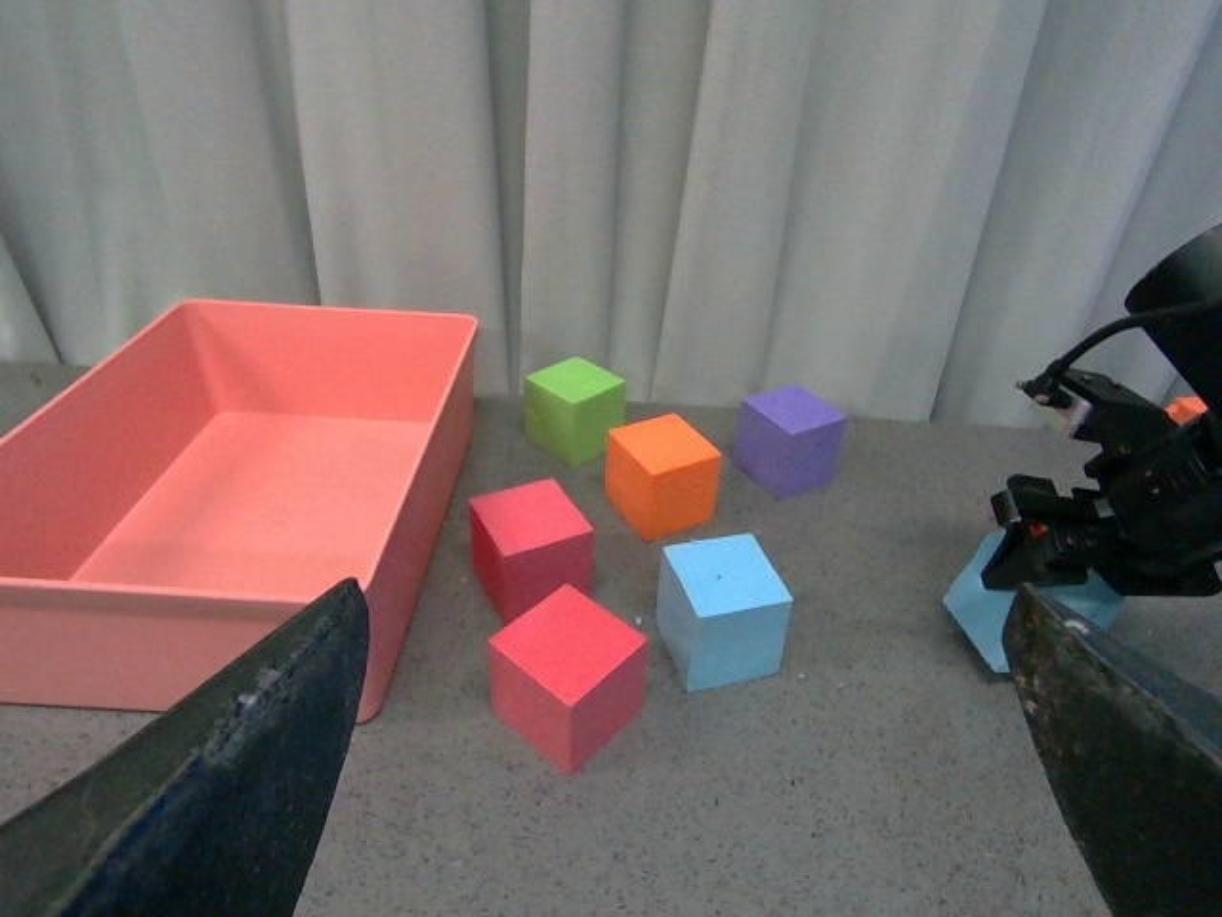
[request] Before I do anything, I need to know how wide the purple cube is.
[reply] I'd put it at 8.0 centimeters.
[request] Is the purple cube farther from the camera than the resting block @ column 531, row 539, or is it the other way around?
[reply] It's the purple cube.
